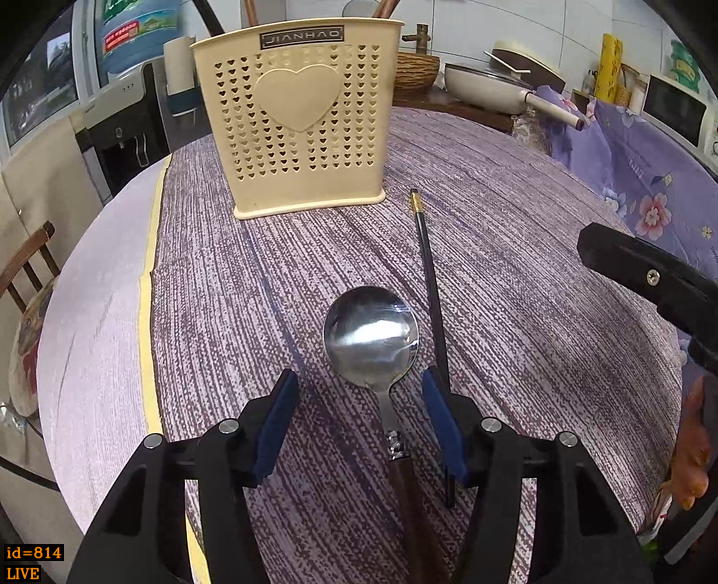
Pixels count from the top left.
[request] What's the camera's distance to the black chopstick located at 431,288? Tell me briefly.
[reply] Maybe 16.2 cm.
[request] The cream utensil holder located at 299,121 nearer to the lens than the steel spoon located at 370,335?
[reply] nope
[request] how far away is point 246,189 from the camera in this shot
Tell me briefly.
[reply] 19.2 cm from the camera.
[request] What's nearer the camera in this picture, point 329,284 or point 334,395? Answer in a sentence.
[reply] That's point 334,395.
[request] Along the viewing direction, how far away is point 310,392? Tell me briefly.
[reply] Estimated at 12.3 cm.
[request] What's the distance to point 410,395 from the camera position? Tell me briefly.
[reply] 12.3 cm.
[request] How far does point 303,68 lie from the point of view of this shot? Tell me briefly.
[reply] Estimated at 12.5 cm.
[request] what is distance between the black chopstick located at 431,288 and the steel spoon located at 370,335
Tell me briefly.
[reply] Roughly 6.2 cm in a straight line.
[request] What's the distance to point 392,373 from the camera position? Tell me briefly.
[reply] Looks like 11.7 cm.
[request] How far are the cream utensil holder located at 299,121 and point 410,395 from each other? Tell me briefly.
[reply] Somewhere around 18.2 cm.
